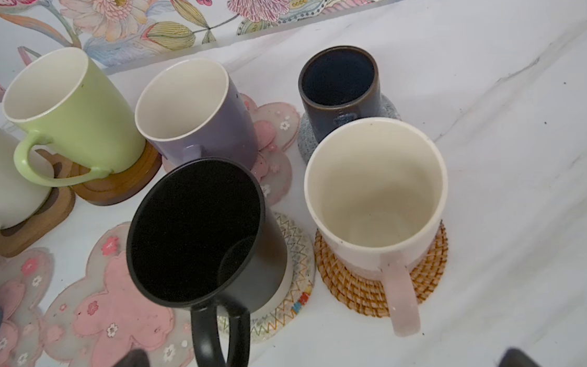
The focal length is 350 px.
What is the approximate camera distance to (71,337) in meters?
0.329

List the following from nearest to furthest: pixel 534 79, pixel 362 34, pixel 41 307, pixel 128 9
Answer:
pixel 534 79
pixel 41 307
pixel 362 34
pixel 128 9

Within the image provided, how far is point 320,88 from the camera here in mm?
299

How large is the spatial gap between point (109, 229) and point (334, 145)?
27.0cm

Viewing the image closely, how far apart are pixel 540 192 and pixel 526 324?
0.100 meters

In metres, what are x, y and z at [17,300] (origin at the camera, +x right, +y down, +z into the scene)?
(-0.262, 0.105, 0.363)

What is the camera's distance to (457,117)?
0.323 m

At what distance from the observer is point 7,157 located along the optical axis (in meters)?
0.369

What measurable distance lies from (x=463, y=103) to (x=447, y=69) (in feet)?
0.150

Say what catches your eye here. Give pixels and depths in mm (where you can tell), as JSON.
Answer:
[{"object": "black cup", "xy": [206, 236], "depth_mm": 287}, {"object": "cream cup", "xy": [374, 193]}]

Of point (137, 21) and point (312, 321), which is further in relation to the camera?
point (137, 21)

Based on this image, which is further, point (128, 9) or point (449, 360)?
point (128, 9)

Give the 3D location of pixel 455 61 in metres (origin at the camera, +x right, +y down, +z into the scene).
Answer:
(0.172, -0.121, 0.354)

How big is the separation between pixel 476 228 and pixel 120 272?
12.62 inches

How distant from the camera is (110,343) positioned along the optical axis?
1.037ft

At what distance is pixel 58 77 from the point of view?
0.357m

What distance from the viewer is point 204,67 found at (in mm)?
325

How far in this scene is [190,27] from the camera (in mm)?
501
